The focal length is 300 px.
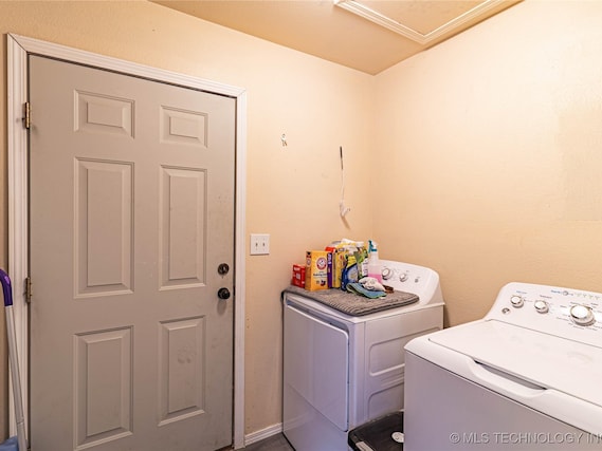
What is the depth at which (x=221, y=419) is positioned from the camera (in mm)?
1691

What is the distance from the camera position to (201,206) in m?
1.64

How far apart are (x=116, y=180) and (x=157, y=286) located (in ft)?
1.80

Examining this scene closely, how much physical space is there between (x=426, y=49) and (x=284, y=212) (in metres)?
1.33

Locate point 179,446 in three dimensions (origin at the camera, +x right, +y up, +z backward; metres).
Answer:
(-0.63, -1.15, -1.59)

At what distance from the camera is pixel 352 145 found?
2148 millimetres

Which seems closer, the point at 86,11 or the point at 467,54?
the point at 86,11

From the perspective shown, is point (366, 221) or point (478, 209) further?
point (366, 221)

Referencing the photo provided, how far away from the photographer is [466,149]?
1645 mm

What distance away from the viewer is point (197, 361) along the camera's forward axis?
1631 mm

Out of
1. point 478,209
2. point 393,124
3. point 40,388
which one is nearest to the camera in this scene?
point 40,388

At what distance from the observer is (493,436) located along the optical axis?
0.79 m

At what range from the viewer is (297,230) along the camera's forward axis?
1.93m

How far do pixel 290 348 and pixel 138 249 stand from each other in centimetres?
99

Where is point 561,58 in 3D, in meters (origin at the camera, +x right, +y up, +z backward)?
(1.11, 0.72, -1.29)

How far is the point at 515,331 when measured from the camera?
1.12 meters

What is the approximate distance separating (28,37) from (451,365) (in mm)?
2004

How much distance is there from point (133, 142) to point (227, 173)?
0.47m

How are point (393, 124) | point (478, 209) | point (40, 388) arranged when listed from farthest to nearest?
point (393, 124) > point (478, 209) > point (40, 388)

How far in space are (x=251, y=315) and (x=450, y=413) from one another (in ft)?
3.78

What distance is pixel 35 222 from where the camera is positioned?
1.29 m

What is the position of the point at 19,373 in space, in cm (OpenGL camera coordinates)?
(-110, -58, -121)
